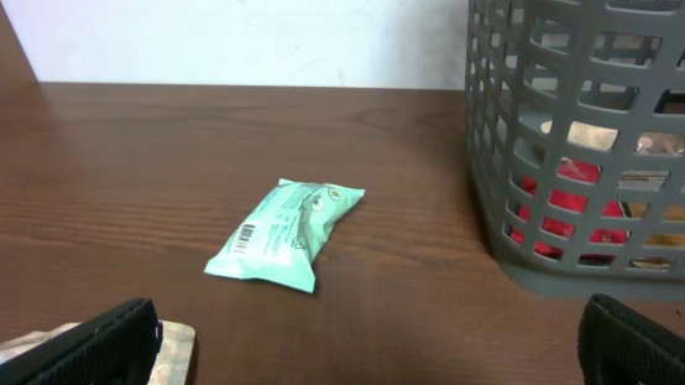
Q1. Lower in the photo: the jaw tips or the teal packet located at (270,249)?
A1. the jaw tips

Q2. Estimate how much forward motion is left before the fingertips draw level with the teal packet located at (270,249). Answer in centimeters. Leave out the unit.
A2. 16.9

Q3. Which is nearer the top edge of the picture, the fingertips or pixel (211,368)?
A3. the fingertips

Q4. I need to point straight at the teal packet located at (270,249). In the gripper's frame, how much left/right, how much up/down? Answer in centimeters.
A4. left: 5.6 and down: 10.1

